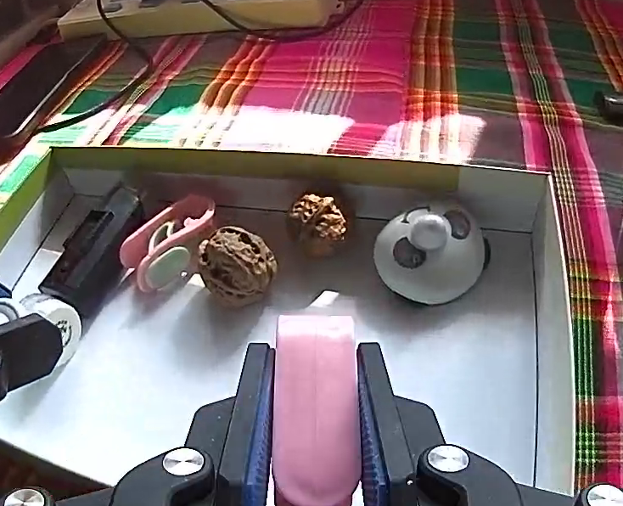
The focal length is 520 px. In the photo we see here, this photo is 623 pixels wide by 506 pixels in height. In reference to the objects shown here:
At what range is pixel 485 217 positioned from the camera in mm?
216

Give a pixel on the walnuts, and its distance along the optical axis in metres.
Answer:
(235, 259), 0.194 metres

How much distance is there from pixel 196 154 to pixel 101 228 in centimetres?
5.4

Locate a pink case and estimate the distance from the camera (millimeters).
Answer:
(314,407), 104 millimeters

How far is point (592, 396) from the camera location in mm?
169

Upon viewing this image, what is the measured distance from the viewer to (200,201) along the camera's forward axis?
22.9 cm

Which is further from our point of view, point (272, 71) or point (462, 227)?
point (272, 71)

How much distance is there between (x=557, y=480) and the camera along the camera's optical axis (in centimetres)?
12.8

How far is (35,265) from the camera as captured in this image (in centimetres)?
23.8

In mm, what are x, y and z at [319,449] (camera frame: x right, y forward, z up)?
(2, 99, -39)

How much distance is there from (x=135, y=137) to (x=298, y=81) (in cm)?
11.0

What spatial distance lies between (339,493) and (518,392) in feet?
0.343

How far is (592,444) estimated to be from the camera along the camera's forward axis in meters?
0.156

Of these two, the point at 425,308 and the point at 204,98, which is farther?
the point at 204,98

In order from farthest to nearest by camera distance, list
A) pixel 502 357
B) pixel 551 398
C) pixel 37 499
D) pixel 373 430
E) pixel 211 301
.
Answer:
pixel 211 301
pixel 502 357
pixel 551 398
pixel 373 430
pixel 37 499

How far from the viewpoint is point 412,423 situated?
0.093 metres

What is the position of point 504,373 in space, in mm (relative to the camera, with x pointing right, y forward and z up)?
(70, 179, -44)

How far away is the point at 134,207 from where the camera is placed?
228mm

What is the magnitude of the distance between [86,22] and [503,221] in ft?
1.303
